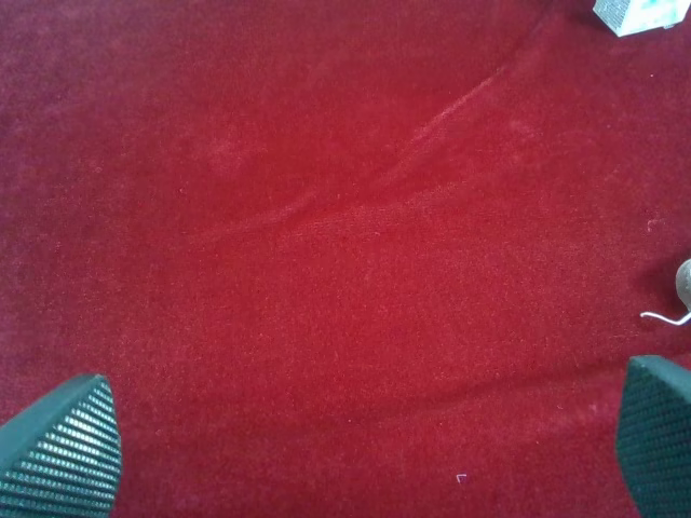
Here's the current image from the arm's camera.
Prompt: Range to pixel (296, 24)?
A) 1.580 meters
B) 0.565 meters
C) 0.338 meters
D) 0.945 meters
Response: B

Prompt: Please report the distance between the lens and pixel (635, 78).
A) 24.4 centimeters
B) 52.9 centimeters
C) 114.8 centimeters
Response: B

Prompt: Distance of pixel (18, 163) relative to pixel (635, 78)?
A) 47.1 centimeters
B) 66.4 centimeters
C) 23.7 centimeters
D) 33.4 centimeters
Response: A

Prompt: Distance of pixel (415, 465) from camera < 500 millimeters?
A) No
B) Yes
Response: B

